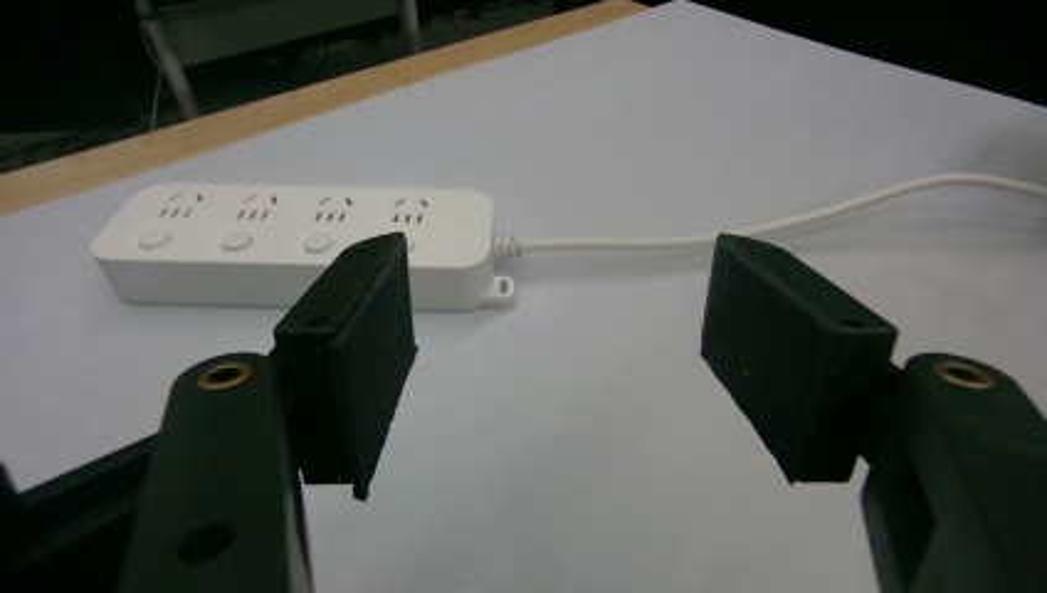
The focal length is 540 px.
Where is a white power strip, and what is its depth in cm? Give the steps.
Position in the image: (297, 243)
Edge pixels: (92, 242), (497, 251)
Span in the image = sqrt((497 - 92)**2 + (251 - 242)**2) = 405 px
Physical span ~ 20.6 cm
Distance from the camera = focal length * physical span / span in the image = 540 * 20.6 / 405 = 27.5 cm
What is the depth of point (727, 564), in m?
0.19
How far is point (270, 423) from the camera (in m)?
0.06
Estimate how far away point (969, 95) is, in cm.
48.8
